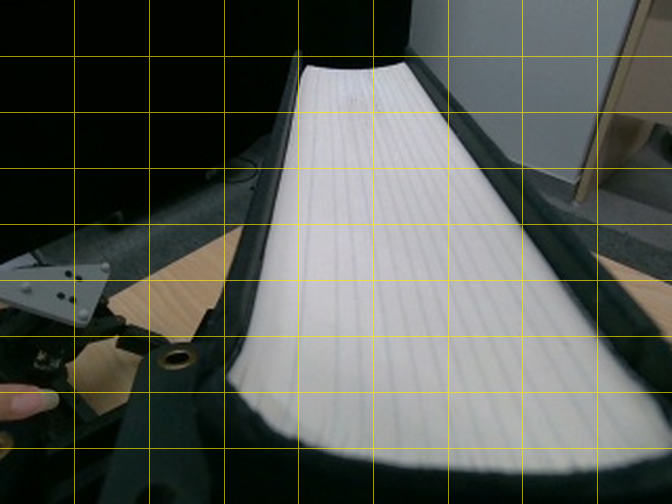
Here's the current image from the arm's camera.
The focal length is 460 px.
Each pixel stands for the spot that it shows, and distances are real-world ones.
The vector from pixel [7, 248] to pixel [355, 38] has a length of 1.22 m.
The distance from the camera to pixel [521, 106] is 1.52 m.
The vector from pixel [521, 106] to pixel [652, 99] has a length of 0.37 m.
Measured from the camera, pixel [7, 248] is 1.28 m away.
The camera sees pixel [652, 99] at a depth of 1.27 m.
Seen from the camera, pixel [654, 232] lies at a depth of 1.42 m.
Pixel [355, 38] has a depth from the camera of 1.43 m.
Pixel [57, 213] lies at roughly 1.34 m from the camera.
